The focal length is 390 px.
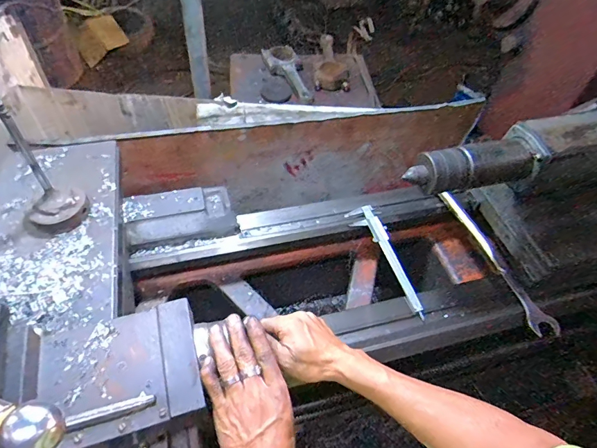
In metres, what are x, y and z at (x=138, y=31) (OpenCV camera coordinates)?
(-1.007, -1.209, 2.475)

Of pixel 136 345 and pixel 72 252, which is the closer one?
pixel 136 345

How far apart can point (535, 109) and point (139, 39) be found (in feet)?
7.77

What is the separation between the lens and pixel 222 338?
0.43 meters

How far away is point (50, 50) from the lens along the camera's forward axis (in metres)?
2.14

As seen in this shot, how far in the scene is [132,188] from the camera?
4.079 ft

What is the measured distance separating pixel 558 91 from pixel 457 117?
366 mm

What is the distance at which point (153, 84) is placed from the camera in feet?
8.68

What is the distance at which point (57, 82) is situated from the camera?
2254 mm

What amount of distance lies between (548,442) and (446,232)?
1.679 feet

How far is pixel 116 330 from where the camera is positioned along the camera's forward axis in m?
0.45

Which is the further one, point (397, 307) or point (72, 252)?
point (397, 307)

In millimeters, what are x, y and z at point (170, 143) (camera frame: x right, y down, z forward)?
(-364, -230, 1122)

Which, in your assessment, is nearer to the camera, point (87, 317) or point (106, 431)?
point (106, 431)

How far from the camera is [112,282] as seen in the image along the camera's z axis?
0.57m

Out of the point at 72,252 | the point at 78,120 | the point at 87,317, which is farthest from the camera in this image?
the point at 78,120

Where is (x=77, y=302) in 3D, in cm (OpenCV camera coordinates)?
(-30.1, 10.6, 53.6)

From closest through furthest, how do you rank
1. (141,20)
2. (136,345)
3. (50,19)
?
(136,345), (50,19), (141,20)

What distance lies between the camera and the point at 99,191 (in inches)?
25.92

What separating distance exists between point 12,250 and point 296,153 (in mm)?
820

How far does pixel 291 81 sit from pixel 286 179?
1.160 feet

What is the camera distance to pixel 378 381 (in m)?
0.43

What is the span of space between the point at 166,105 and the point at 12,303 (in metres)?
0.74
